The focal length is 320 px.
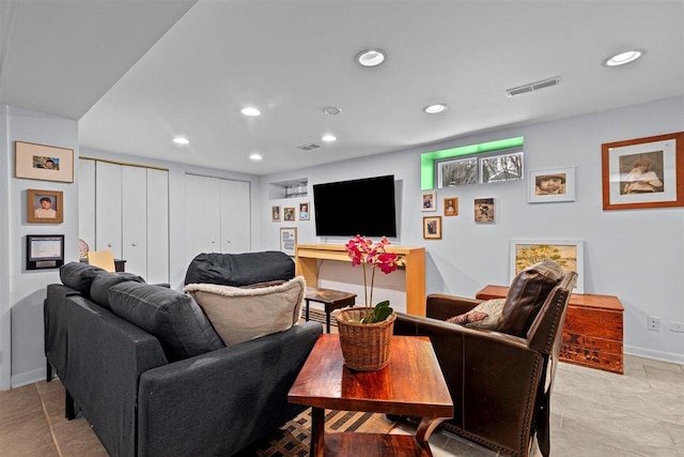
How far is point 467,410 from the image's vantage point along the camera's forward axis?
1660mm

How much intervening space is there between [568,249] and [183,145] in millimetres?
4661

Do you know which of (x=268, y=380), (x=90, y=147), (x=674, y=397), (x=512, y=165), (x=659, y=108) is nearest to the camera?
(x=268, y=380)

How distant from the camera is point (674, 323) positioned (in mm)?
2729

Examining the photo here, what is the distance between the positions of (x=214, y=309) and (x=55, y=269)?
1.99m

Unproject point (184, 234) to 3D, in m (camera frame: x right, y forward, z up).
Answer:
(-2.70, 5.43, -0.11)

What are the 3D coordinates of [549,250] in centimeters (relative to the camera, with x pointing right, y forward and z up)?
(216, 329, -23)

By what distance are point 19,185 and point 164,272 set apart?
3008mm

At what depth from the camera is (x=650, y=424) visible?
189 cm

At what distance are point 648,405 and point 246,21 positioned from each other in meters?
3.43

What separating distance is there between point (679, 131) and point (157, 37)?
13.0 ft

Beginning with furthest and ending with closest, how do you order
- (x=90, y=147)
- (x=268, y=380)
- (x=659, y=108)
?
(x=90, y=147), (x=659, y=108), (x=268, y=380)

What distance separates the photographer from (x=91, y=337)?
157 cm

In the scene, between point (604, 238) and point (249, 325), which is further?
point (604, 238)

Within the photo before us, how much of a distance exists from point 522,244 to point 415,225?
4.31ft

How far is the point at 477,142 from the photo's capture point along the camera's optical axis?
3705mm

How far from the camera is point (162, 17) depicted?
1.42 m

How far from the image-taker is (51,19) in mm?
1418

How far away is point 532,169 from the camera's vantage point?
340 centimetres

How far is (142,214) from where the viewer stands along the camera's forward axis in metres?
4.93

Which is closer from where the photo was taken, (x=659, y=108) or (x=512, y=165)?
(x=659, y=108)

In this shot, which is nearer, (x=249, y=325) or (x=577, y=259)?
(x=249, y=325)

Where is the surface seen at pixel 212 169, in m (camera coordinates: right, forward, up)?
(-2.37, 5.79, 1.07)
